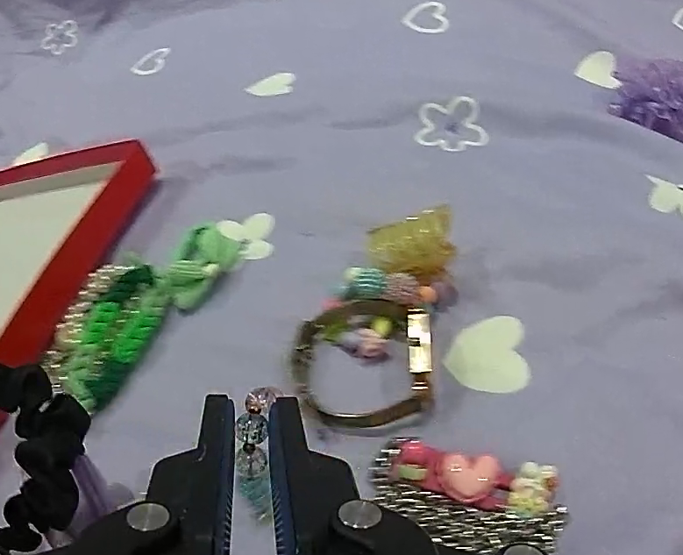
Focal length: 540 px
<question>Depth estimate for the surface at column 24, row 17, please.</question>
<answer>46.7 centimetres.</answer>
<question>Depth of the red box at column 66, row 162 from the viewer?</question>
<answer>35.4 centimetres.</answer>
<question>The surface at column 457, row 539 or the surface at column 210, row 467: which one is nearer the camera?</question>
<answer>The surface at column 210, row 467.</answer>
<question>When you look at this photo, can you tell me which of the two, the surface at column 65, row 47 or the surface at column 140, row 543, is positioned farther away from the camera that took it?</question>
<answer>The surface at column 65, row 47.</answer>
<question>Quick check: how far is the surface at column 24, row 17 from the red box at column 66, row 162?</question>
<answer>27.1 centimetres.</answer>
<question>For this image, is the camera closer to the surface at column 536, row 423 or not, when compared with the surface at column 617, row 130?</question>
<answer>Yes.</answer>
